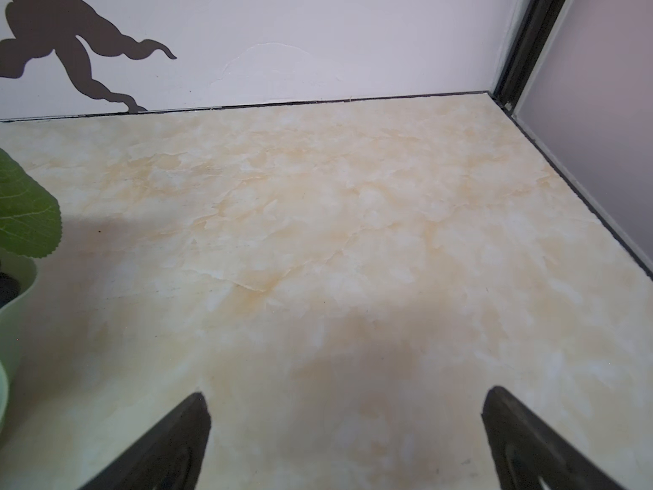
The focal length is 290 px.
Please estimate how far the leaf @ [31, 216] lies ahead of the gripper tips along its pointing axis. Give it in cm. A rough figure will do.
Around 8 centimeters.
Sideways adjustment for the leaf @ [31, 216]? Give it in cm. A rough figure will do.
Left 17 centimeters.
